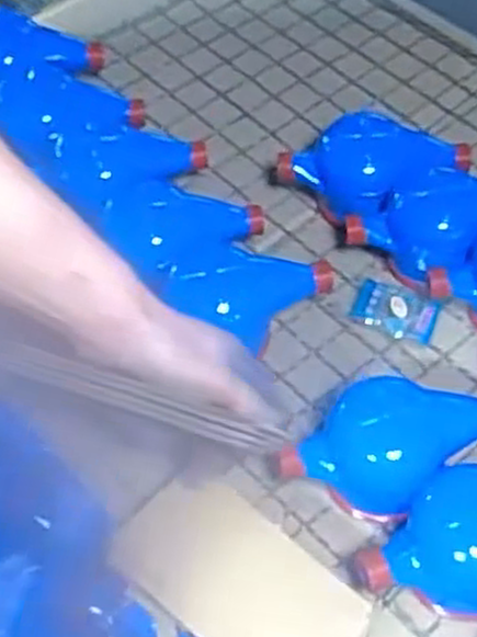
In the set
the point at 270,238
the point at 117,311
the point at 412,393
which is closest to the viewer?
the point at 117,311

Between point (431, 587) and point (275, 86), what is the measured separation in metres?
0.524

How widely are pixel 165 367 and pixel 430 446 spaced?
0.179 metres

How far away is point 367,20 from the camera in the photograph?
2.874ft

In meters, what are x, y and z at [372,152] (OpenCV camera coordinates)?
(0.108, -0.133, 0.670)

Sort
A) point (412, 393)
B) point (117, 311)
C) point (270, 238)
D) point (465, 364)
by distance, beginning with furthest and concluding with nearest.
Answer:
point (270, 238), point (465, 364), point (412, 393), point (117, 311)

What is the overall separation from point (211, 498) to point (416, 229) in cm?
26.2

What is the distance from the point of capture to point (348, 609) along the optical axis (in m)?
0.491

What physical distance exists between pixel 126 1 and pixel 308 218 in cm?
35.4

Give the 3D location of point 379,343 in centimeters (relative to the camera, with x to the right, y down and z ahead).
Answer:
(11.3, 2.0, 66.0)

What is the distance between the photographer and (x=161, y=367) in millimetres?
463

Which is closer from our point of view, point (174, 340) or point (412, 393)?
point (174, 340)

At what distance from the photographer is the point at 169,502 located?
1.773ft

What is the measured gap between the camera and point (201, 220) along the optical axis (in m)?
0.642

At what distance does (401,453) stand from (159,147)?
12.95 inches

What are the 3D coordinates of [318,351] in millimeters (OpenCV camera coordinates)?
(64, 26, 664)

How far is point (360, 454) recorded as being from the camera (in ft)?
1.748

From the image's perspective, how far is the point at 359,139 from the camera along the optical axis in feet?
2.220

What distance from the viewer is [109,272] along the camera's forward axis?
43.9cm

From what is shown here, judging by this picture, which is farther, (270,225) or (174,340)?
(270,225)

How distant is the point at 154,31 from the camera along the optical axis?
0.892 meters

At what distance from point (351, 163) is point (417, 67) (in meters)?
0.208

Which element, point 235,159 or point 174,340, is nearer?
point 174,340
